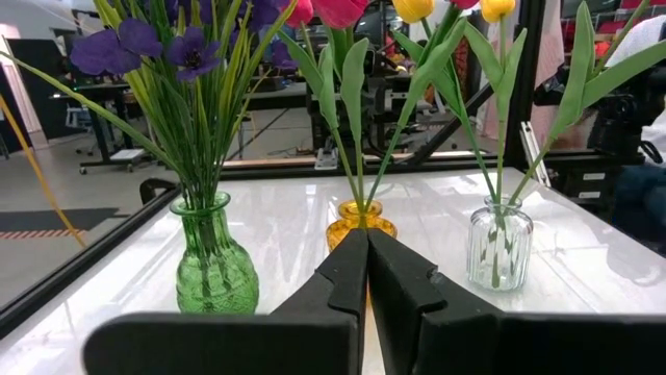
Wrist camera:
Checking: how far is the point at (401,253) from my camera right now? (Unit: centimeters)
8.5 cm

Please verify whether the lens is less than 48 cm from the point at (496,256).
yes

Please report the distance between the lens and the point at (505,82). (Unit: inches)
13.9 in

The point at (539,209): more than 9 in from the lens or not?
yes

